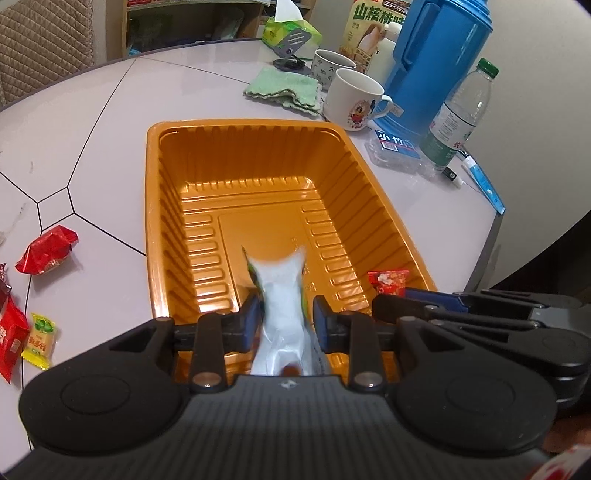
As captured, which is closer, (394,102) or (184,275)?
(184,275)

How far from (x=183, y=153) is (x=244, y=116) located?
16.6 cm

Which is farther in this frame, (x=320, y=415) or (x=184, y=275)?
(x=184, y=275)

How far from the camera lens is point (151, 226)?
0.572ft

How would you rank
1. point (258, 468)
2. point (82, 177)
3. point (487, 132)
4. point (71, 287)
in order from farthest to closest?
point (487, 132) > point (82, 177) > point (71, 287) > point (258, 468)

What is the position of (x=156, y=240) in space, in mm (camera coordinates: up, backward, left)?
(-5, -170, 89)

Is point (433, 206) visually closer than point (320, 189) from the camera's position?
No

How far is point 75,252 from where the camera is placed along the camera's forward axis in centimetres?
20.7

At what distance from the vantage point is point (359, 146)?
1.369 feet

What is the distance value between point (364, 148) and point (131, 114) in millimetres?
366

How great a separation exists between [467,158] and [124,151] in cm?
62.4

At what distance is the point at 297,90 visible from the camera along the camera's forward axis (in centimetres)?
41.9

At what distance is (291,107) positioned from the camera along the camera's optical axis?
1.371 feet

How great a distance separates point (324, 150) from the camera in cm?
31.2

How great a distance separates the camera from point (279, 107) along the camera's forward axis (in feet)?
1.384

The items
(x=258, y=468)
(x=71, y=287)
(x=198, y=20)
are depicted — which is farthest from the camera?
(x=198, y=20)

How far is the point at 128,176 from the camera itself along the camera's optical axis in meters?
0.272

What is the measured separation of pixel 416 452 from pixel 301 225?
0.264 m

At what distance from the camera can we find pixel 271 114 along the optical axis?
40.5 cm

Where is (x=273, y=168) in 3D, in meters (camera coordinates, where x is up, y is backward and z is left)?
(0.076, -0.312, 0.017)

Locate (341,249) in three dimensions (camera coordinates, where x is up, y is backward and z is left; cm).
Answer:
(-1.7, -28.9, -5.6)

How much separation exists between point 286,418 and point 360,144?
1.414ft

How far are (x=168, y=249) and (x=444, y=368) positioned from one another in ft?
0.585
